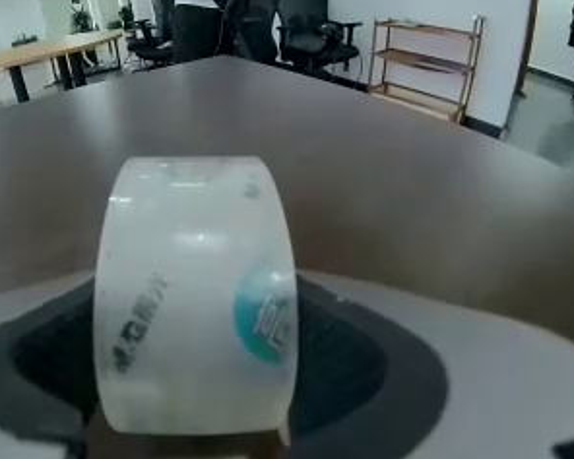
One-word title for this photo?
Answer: Tape
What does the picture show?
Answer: A roll of clear tape is held in a gripper in front of a dark tabletop, with office chairs and a wooden rack in the background.
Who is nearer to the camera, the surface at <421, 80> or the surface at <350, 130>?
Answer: surface at <350, 130>
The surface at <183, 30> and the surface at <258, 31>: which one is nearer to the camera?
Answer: surface at <183, 30>
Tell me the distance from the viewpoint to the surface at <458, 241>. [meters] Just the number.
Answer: 0.24
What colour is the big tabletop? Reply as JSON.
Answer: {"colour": "dark brown"}
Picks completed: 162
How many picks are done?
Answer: 162 picks are done.
